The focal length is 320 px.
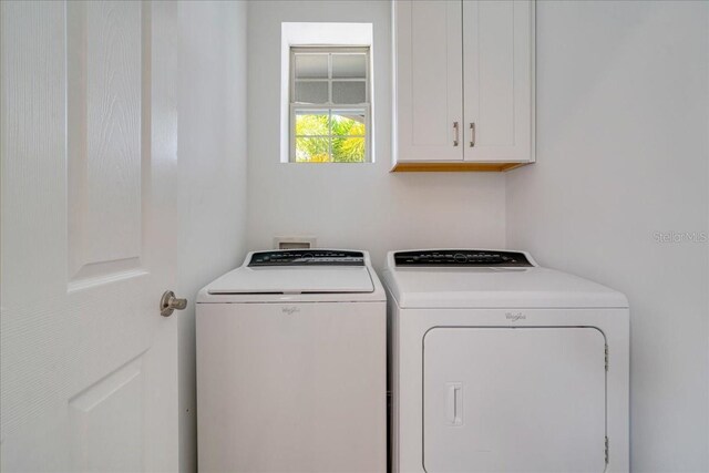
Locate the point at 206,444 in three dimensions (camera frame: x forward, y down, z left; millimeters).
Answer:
(1148, 753, 535)

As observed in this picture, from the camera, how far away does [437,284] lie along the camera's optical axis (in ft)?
4.02

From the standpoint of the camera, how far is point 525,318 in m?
1.07

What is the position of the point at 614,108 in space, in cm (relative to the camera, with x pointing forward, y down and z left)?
(121, -49, -99)

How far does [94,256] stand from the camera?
593 millimetres

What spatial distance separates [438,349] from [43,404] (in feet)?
3.14

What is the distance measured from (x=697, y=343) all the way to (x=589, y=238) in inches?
20.0

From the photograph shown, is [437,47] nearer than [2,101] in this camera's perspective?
No

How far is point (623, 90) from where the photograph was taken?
45.8 inches

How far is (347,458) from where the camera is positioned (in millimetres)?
1165

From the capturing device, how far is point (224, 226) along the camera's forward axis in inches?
63.1

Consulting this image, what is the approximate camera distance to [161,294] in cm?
80

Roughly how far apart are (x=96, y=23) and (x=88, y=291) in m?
0.49

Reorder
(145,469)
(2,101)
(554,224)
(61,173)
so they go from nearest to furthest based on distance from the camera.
(2,101), (61,173), (145,469), (554,224)

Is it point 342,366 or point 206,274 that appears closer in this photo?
point 342,366

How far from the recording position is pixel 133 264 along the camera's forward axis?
0.70 m

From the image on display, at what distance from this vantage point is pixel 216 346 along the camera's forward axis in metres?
1.14

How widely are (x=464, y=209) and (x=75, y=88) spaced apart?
1928 mm

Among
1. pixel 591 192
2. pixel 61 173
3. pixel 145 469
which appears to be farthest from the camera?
pixel 591 192

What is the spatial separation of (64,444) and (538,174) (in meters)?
1.98

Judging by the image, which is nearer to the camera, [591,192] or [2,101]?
[2,101]

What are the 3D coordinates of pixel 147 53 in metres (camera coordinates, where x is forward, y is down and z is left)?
(0.74, -0.42, 0.48)

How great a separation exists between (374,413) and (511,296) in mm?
648
